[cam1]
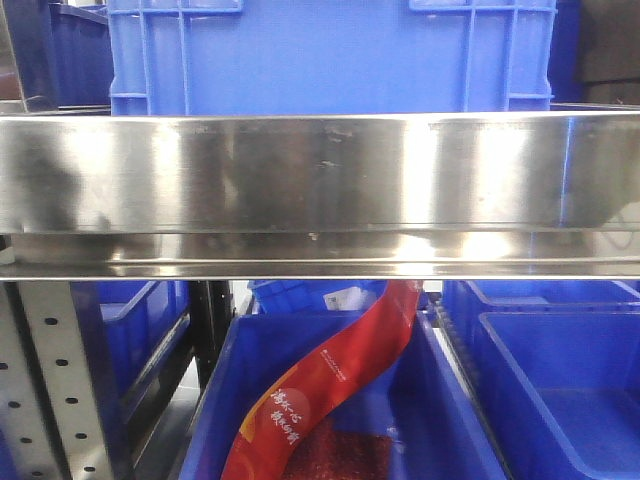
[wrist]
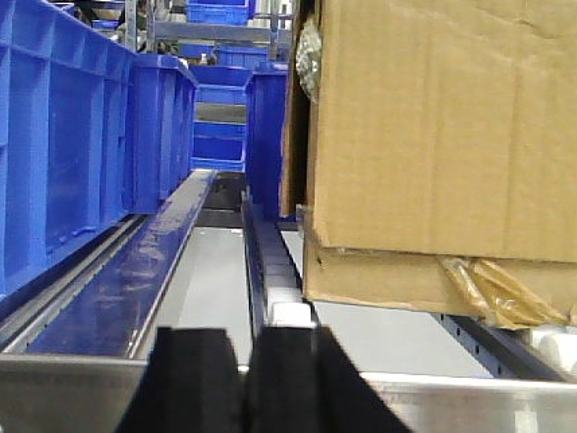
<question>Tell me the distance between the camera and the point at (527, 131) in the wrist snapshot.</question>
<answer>I'd say 37.3 centimetres.</answer>
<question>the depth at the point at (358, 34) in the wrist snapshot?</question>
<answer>37.2 centimetres or so.</answer>
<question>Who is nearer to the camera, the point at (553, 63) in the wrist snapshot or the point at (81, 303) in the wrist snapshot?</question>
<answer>Going with the point at (81, 303) in the wrist snapshot.</answer>
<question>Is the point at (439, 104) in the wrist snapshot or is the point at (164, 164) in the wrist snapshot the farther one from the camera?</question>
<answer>The point at (164, 164) in the wrist snapshot.</answer>
